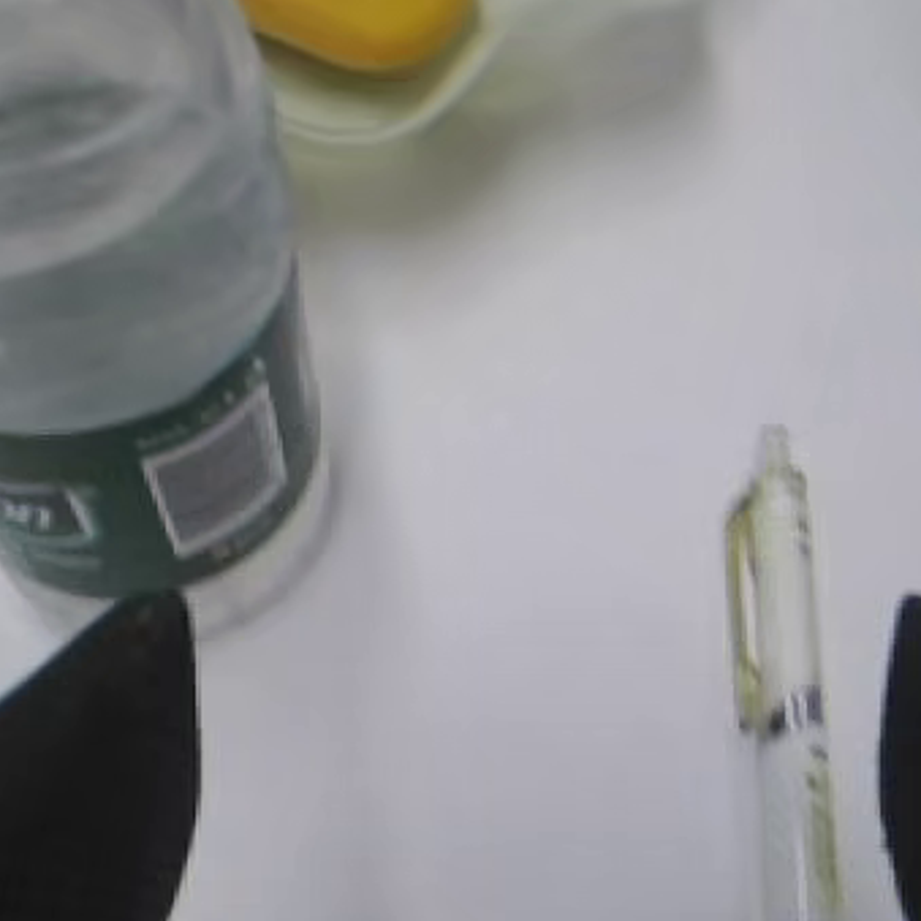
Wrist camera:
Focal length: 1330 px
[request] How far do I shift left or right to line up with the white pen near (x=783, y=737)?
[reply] Right 4.3cm.
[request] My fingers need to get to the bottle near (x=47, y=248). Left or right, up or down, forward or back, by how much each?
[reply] Left 5.4cm, up 2.7cm and forward 4.3cm.
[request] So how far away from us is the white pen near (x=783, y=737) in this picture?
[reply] 21.9cm.
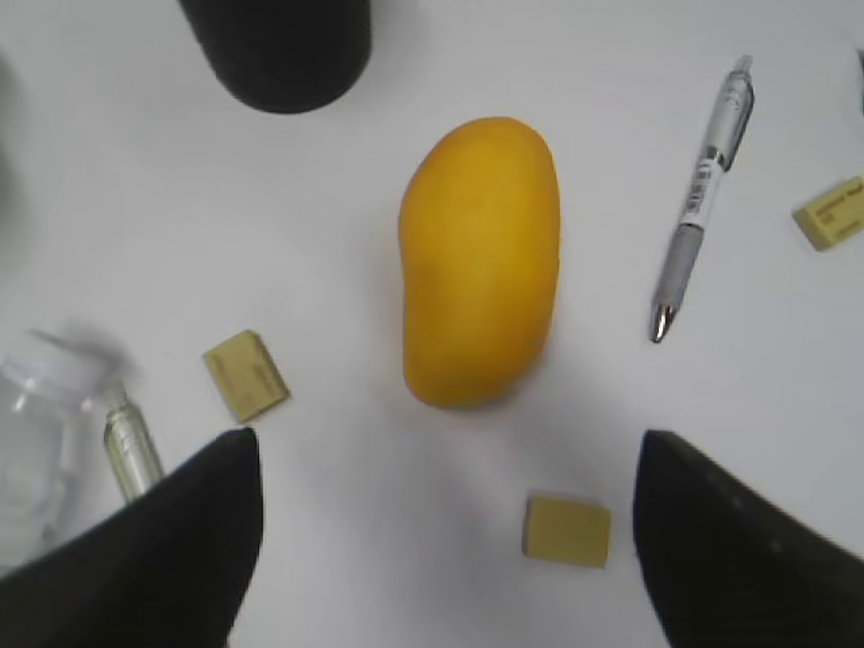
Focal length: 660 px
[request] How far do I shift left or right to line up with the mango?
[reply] Right 1.3cm.
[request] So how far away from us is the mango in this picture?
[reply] 23.6cm.
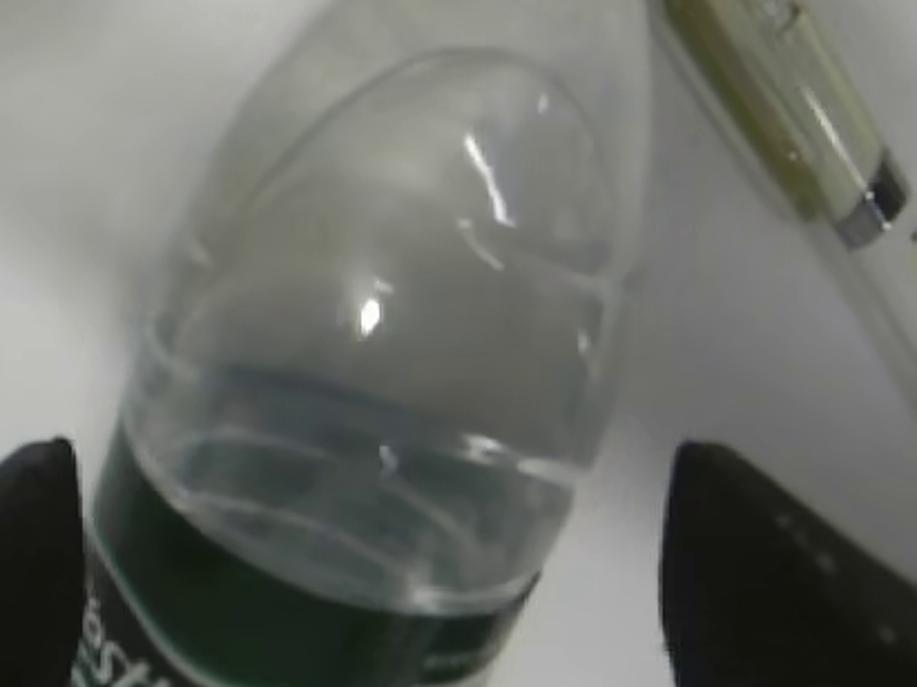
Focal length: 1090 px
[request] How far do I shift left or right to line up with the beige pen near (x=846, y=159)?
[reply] Right 6.7cm.
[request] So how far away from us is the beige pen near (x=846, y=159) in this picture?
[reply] 15.3cm.
